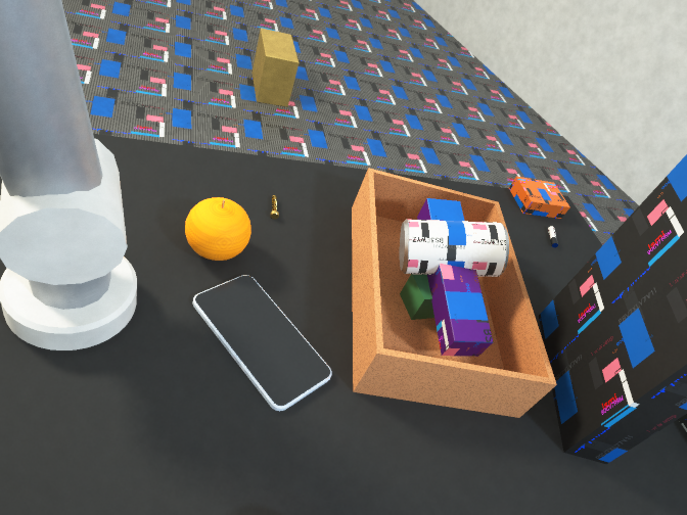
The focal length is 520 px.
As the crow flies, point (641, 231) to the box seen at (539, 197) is 33.6 cm.
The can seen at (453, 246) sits 59.2 cm from the camera.
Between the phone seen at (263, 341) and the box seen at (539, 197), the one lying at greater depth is the box.
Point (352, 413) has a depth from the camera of 52.8 cm.
